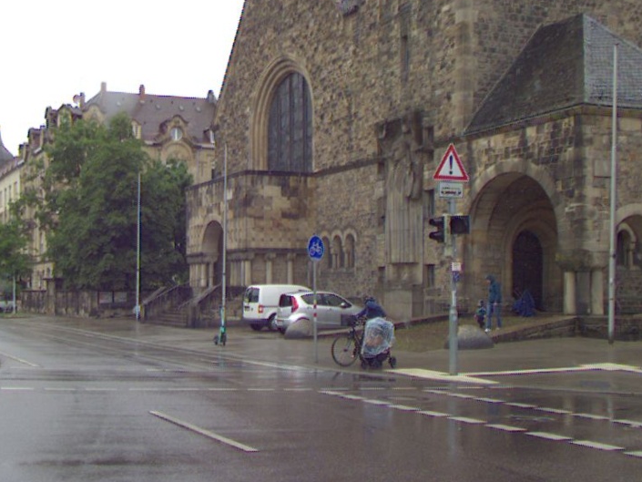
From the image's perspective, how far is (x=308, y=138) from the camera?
45159 millimetres

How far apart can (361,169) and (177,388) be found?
2624cm

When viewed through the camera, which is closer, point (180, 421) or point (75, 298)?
point (180, 421)

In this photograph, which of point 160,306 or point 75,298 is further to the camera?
point 75,298

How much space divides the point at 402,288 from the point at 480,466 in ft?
22.8

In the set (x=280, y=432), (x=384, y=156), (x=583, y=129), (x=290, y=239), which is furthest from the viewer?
(x=290, y=239)

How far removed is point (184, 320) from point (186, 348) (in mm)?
13632

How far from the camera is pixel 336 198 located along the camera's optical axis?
41.3 meters

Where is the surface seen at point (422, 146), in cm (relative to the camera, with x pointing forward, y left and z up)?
(3582, -361, 339)

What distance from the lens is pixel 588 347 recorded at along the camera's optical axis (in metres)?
25.1

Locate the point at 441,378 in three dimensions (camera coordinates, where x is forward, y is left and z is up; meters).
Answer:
(18.36, -2.25, -2.58)

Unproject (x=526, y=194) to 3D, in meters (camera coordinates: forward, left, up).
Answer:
(34.66, -7.09, 1.54)

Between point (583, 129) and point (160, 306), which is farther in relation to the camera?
point (160, 306)

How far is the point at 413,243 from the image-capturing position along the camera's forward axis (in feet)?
118

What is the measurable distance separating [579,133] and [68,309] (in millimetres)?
37288

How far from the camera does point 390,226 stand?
121ft

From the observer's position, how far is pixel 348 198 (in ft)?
133

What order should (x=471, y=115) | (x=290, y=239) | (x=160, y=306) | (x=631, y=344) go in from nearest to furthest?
(x=631, y=344) → (x=471, y=115) → (x=290, y=239) → (x=160, y=306)

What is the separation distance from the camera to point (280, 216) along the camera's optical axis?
41.7 metres

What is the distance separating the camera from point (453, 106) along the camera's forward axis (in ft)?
113

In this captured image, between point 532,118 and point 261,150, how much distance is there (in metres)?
20.2

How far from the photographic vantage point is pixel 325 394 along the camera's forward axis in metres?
14.2

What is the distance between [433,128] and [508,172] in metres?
4.37
